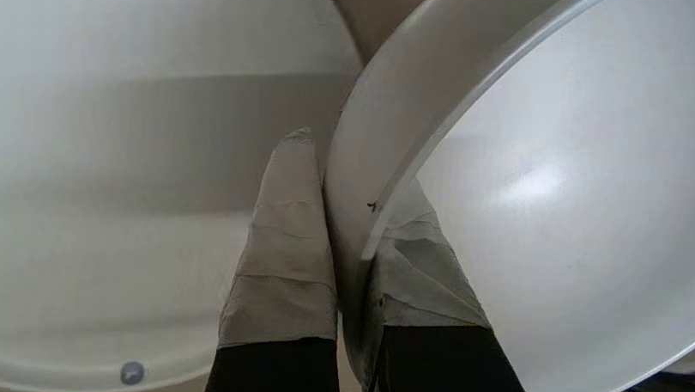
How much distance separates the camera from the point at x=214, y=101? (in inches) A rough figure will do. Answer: 9 inches.
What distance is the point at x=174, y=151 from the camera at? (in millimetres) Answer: 236 millimetres.
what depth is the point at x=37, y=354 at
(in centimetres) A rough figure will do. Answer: 27 centimetres.
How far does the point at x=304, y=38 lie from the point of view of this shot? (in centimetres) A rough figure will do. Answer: 22 centimetres.
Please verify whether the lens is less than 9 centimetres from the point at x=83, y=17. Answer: No.
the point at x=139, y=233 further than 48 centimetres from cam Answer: No.
